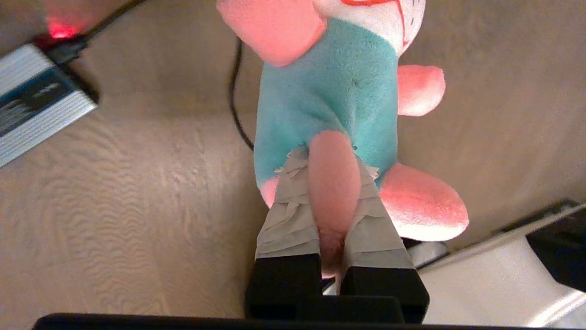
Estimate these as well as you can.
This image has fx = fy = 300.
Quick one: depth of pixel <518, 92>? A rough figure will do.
around 99 cm
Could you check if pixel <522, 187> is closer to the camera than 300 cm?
yes
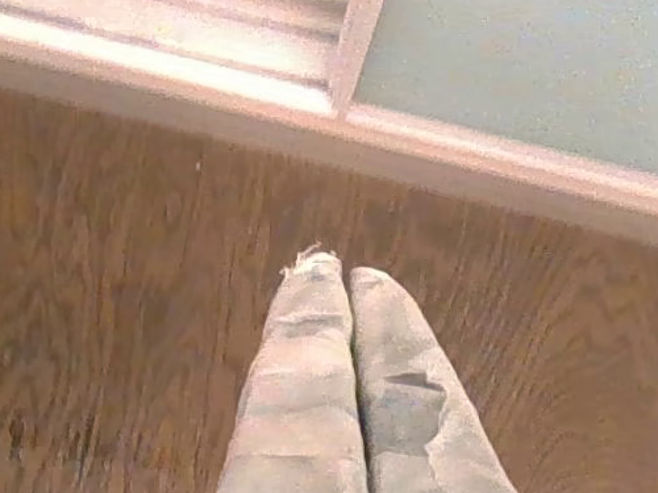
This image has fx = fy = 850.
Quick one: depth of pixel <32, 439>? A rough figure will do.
around 64 cm
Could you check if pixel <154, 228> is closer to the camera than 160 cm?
yes
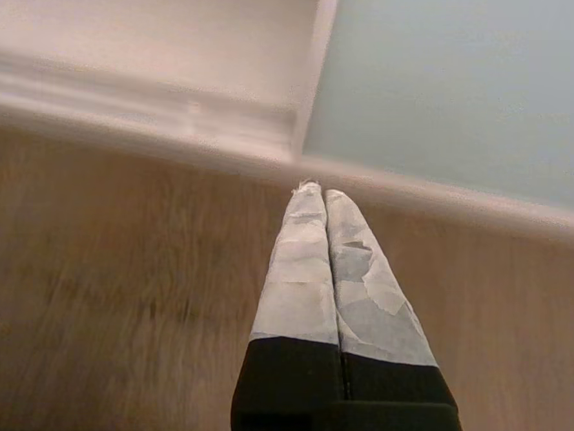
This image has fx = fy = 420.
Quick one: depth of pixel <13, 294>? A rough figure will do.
around 69 cm
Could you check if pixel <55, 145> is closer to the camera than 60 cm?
no
